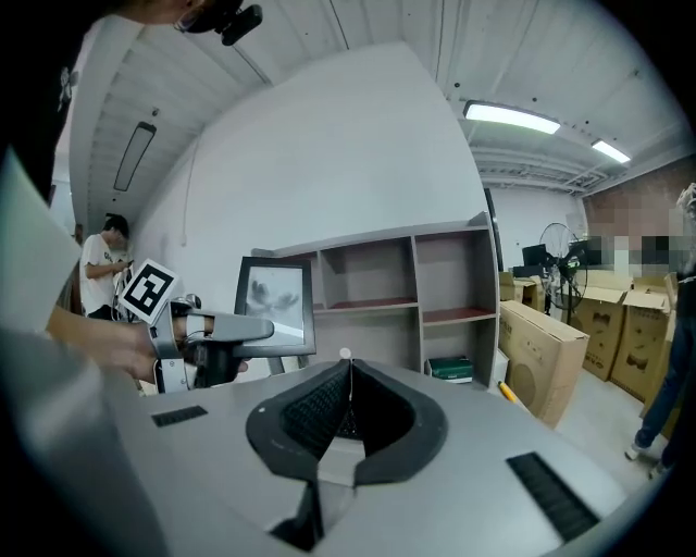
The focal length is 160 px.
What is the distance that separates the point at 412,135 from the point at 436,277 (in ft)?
2.07

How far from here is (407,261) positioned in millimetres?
599

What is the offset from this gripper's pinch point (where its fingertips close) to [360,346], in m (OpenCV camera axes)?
(0.053, 0.235, 0.554)

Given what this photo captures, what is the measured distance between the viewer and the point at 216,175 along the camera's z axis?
2.897 ft

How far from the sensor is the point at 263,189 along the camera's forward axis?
29.96 inches

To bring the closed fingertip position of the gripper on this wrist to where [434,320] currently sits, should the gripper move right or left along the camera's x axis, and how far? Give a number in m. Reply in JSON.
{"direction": "right", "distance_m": 0.278}

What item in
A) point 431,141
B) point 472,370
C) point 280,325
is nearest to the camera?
point 280,325

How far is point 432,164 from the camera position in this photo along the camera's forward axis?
1.816ft

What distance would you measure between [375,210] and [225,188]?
1000mm

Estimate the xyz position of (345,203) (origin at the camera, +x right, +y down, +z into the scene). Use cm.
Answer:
(-1.8, -31.0, 65.1)

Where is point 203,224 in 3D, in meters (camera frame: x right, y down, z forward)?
(-1.044, -0.385, 0.919)

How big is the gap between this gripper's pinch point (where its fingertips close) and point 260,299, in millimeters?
165

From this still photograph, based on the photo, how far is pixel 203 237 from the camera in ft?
3.01

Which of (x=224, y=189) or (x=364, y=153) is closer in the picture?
(x=364, y=153)

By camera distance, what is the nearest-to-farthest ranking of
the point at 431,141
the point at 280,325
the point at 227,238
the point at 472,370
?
the point at 280,325 < the point at 472,370 < the point at 431,141 < the point at 227,238

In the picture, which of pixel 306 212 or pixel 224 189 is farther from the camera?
pixel 224 189

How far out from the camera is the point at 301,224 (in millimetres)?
705

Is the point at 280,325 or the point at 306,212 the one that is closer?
the point at 280,325

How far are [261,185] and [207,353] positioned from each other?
0.90m

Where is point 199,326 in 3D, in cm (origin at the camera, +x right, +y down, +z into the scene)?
(-17.6, 5.7, 14.9)

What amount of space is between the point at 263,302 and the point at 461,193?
2.447 ft

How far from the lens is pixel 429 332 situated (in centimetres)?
58.5

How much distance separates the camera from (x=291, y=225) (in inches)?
28.32

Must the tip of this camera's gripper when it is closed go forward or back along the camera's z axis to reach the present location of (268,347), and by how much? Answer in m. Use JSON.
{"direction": "forward", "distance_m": 0.084}

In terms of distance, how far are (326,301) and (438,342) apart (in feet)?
1.51

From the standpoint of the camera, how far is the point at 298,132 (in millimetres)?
700

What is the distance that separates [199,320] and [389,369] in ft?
0.69
